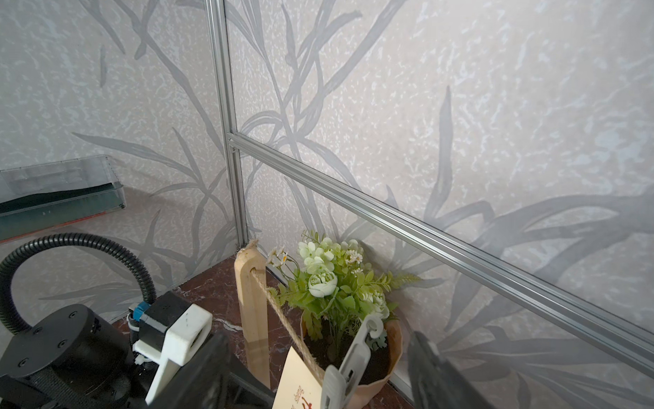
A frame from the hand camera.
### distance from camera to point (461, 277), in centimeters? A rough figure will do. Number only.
42

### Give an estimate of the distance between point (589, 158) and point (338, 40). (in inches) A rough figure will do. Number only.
15

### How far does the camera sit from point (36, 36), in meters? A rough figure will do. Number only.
0.39

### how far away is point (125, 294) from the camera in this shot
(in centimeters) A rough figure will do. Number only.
67

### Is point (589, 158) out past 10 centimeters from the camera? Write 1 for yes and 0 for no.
1

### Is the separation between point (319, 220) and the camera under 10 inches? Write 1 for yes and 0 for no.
0

